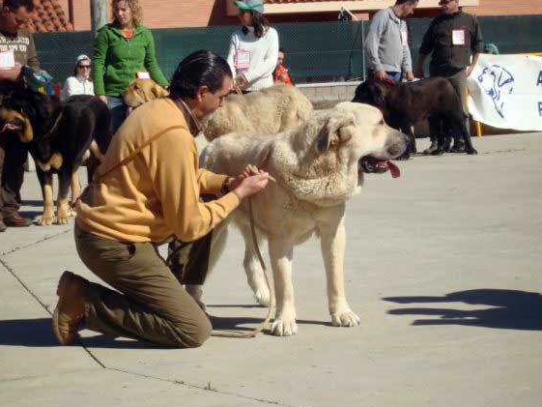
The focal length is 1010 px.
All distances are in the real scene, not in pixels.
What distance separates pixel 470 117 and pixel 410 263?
1055 centimetres

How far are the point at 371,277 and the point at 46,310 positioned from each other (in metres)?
2.21

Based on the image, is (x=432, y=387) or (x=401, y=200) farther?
(x=401, y=200)

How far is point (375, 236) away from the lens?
8.55 metres

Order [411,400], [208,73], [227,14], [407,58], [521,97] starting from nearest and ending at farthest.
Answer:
[411,400], [208,73], [407,58], [521,97], [227,14]

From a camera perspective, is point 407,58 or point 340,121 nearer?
point 340,121

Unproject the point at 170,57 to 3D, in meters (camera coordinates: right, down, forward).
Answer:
(-2.19, -3.17, 22.07)

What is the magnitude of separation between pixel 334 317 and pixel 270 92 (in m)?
4.15

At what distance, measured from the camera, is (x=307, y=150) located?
5.55 m

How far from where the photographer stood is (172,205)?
5262 millimetres

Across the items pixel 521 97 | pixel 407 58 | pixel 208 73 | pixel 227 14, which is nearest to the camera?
pixel 208 73

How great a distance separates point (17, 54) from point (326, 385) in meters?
6.25

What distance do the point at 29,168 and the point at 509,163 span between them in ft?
23.8

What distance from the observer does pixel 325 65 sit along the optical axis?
2316cm

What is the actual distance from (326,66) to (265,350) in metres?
18.3

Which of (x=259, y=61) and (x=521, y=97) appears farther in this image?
(x=521, y=97)

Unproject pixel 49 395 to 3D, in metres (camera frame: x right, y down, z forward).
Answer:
(-1.02, 0.88, 4.66)

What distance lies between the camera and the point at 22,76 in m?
9.54

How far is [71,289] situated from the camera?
5.51 meters

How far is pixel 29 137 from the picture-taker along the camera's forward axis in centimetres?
997

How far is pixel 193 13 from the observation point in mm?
32160

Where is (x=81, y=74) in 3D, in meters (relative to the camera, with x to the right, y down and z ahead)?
(-2.86, -1.94, 15.33)

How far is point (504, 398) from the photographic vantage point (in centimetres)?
437
